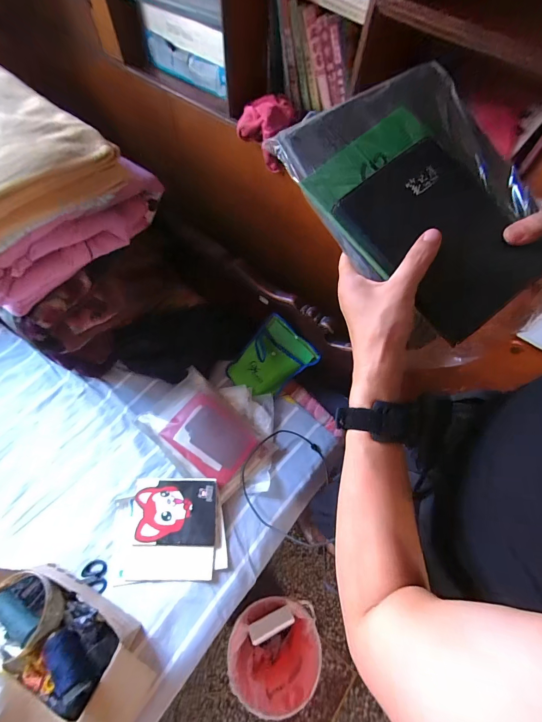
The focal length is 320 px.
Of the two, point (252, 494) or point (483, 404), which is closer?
point (483, 404)

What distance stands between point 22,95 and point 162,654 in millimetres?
1214

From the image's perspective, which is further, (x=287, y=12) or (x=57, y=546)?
(x=57, y=546)

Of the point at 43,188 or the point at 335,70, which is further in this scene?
the point at 335,70

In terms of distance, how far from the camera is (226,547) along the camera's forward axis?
761 mm

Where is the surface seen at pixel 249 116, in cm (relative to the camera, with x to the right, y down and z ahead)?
(-4.7, -52.0, 68.9)

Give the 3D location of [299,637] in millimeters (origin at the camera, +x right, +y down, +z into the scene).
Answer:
(92, 878, 1029)

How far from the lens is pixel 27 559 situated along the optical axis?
2.417 feet

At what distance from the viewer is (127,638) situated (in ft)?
2.05

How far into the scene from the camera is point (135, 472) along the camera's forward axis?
2.740ft

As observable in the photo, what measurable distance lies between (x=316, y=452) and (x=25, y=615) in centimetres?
67.3

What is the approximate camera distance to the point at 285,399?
916 millimetres

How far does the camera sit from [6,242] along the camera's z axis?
1.978 feet

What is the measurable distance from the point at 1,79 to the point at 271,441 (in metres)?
1.02

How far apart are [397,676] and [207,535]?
656 mm

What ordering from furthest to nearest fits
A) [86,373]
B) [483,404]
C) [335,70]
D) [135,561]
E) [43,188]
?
[86,373] → [135,561] → [335,70] → [43,188] → [483,404]

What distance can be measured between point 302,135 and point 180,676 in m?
0.99

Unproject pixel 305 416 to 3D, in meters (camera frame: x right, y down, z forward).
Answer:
(0.095, 0.152, 0.888)

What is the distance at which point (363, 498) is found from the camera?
0.28 metres

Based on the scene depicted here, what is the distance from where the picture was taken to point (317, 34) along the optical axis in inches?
24.30

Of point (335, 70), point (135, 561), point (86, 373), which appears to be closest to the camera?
point (335, 70)

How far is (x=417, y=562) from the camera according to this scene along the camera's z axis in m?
0.26

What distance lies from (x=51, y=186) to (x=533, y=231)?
744 millimetres
